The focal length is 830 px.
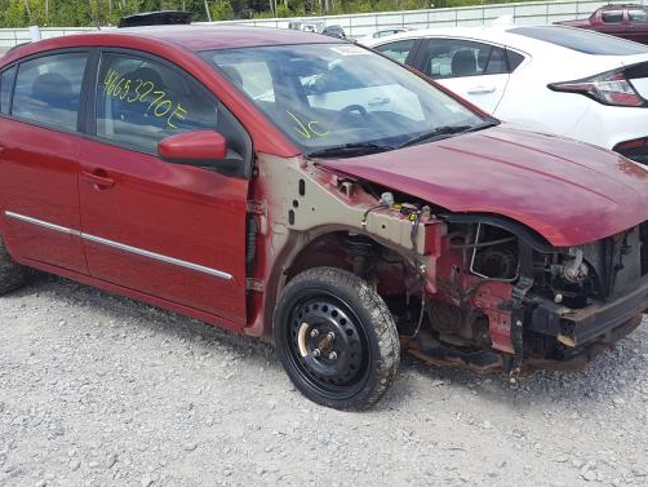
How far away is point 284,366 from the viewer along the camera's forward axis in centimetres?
391

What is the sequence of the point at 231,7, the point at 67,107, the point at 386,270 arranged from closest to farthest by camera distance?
the point at 386,270
the point at 67,107
the point at 231,7

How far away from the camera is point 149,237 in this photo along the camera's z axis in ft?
13.7

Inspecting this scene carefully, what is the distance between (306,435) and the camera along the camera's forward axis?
3.61 metres

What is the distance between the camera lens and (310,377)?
3.85 metres

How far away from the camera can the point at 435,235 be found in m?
3.32

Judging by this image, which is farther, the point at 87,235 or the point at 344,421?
the point at 87,235

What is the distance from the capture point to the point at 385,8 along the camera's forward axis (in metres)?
44.4

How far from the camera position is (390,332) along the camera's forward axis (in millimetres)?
3551

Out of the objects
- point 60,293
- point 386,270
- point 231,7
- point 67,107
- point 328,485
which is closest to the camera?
point 328,485

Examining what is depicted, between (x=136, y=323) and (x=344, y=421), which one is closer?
(x=344, y=421)

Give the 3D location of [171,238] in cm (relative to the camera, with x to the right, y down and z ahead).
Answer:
(-75, -3, 408)

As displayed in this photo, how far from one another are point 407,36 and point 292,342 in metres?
4.85

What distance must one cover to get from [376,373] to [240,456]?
2.17ft

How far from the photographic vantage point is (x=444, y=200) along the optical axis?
11.0 ft

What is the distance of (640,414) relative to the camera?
3709 mm

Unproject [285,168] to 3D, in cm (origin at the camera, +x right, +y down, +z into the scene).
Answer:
(-17, -33, 368)

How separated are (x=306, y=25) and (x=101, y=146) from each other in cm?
3054

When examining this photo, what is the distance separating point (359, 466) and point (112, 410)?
125cm

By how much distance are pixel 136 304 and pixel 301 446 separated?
2.08m

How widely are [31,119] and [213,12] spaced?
49074 mm

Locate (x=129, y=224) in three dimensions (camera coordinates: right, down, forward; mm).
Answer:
(-990, -99, 4240)
